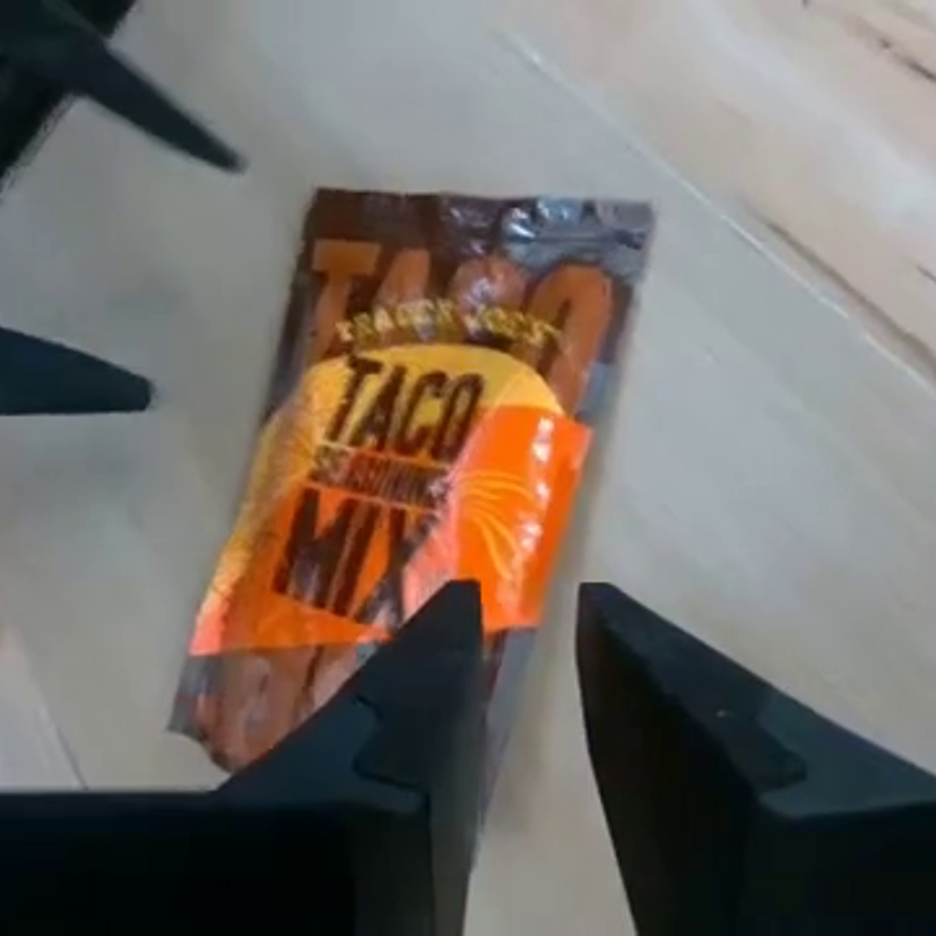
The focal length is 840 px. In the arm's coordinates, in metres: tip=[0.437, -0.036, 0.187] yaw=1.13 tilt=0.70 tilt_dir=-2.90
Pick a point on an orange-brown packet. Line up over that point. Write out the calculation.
Orange-brown packet: pixel (458, 295)
Where the gripper would land: (638, 615)
Gap right in the image ≈ -0.034 m
Gap up in the image ≈ 0.065 m
Image right, in the arm's axes = (cos(yaw), sin(yaw)) = (cos(1.13), sin(1.13)) = (0.427, 0.904)
Image up, in the arm's axes = (-sin(yaw), cos(yaw)) = (-0.904, 0.427)
Move = gap right × image right + gap up × image up = -0.034 × (0.427, 0.904) + 0.065 × (-0.904, 0.427) = (-0.073, -0.003) m
New position = tip + move = (0.437, -0.036) + (-0.073, -0.003) = (0.364, -0.039) m
Distance to move = √((-0.073)² + (-0.003)²) = 0.073 m
Lined up before moving (within 0.02 m)? 0.073 ≥ 0.02, so no
